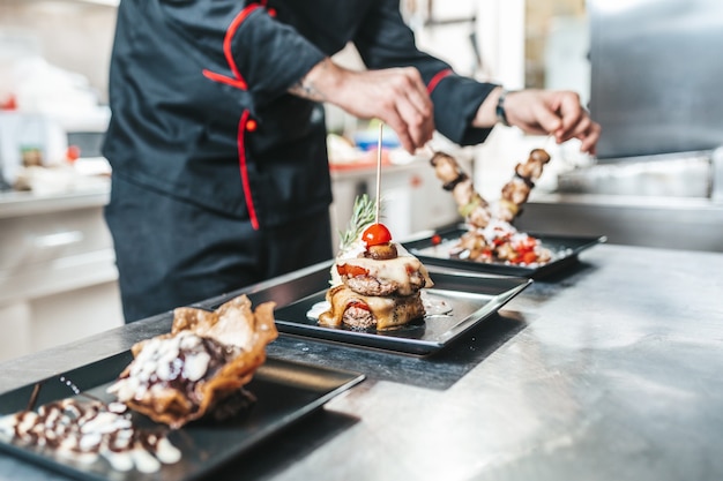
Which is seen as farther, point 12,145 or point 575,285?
point 12,145

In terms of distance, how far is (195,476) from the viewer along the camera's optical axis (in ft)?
1.81

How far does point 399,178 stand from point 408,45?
102 inches

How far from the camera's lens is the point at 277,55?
53.5 inches

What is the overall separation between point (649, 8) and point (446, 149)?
2768 millimetres

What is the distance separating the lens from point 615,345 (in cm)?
94

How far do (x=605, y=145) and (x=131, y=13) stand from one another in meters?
1.89

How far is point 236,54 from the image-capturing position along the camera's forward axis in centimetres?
142

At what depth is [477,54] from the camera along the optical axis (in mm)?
5316

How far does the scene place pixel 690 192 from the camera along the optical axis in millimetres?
2441

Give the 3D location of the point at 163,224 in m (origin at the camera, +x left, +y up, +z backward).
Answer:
(0.46, 0.04, -1.64)

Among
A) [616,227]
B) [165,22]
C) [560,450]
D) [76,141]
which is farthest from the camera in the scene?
[76,141]

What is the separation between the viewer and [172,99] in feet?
5.31

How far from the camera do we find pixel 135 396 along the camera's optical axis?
661mm

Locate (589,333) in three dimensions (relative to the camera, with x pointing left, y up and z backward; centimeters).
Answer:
(-32, -13, -100)

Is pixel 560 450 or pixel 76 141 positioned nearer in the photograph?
pixel 560 450

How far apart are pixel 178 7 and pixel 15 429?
1.10 metres

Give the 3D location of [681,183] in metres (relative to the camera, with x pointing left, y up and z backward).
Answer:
(-1.12, 0.20, -2.46)

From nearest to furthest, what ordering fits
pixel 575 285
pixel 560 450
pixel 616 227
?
pixel 560 450 → pixel 575 285 → pixel 616 227

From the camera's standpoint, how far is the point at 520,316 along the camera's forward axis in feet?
3.60

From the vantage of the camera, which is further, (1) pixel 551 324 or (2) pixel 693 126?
(2) pixel 693 126

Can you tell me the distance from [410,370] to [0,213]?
6.50 ft

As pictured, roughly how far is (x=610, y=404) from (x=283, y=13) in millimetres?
1297
